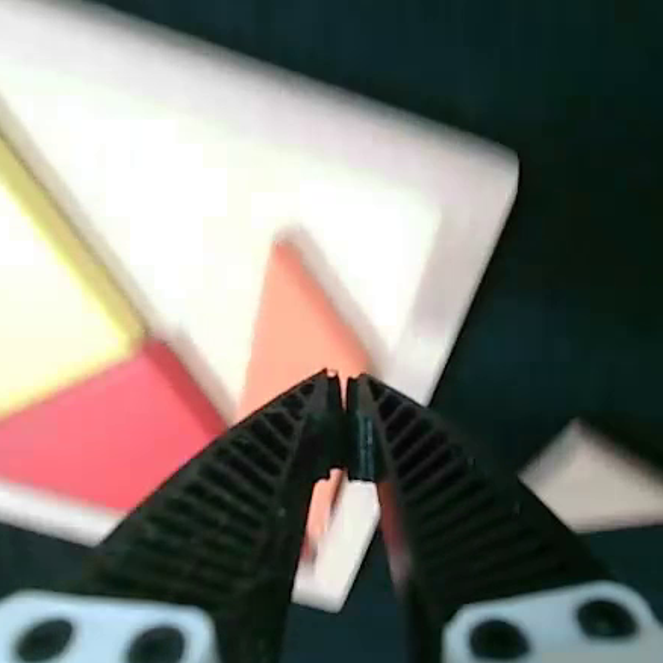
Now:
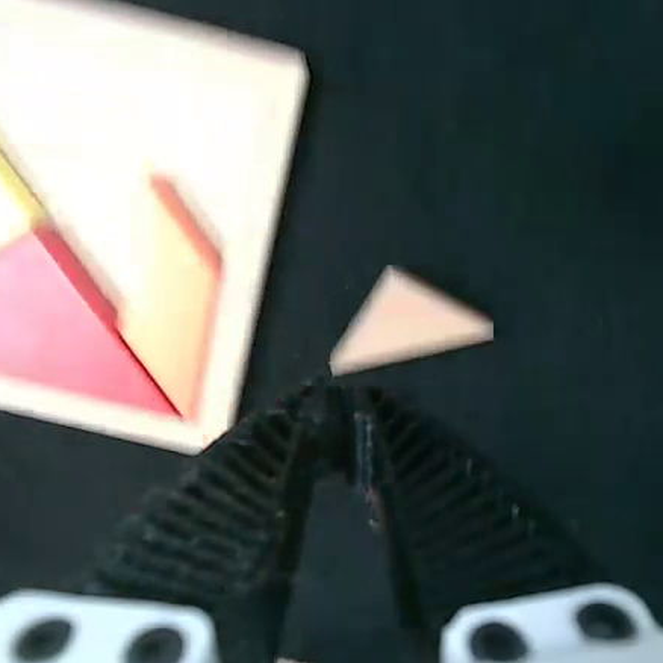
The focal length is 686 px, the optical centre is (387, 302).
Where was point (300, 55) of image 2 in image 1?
[514, 158]
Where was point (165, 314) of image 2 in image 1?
hidden
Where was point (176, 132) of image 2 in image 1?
[329, 235]
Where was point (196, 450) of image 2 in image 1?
[305, 563]
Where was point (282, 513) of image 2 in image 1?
on the gripper
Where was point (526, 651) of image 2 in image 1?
on the gripper
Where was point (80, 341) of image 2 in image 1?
hidden
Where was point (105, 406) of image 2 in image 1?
hidden
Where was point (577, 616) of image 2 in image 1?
on the gripper
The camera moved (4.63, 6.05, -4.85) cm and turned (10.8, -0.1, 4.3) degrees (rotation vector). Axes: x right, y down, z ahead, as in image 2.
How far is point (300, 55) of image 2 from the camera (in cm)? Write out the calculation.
In image 1: (514, 158)
Lens distortion: small
Without the rotation = (514, 158) rotated by (-10.8, 0.1, -4.3) degrees = (506, 280)
Disparity in y = 280 - 55 = 225 px
Pixels from centre = 280 - 302 = -22 px
Depth = (focal length * move down - pixels from centre * move ahead) / disparity = (686 * 6.05 - (-22) * (-4.85)) / 225 = (4150.3 - 106.7) / 225 = 4043.6 / 225 = 18.0 cm
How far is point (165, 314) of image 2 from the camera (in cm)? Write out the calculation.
In image 1: hidden, so can't triangulate
Estimated depth: about 20.3 cm
